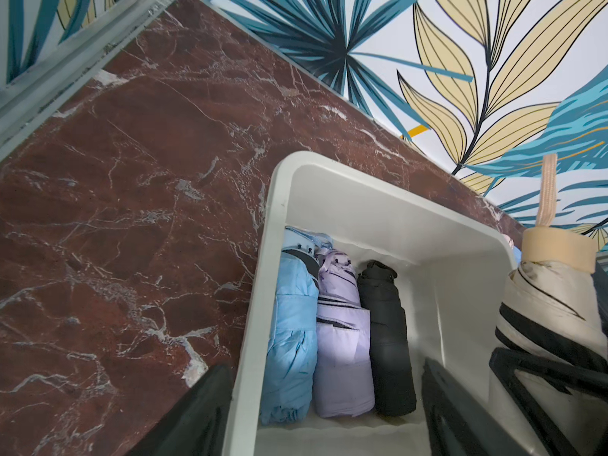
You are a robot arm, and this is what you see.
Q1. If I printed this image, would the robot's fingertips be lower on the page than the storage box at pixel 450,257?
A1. yes

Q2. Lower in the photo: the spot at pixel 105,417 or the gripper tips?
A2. the spot at pixel 105,417

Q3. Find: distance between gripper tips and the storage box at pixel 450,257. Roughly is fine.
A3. approx. 12 in

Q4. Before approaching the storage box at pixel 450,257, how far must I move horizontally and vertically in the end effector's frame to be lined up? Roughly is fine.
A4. right: 7 in; down: 4 in

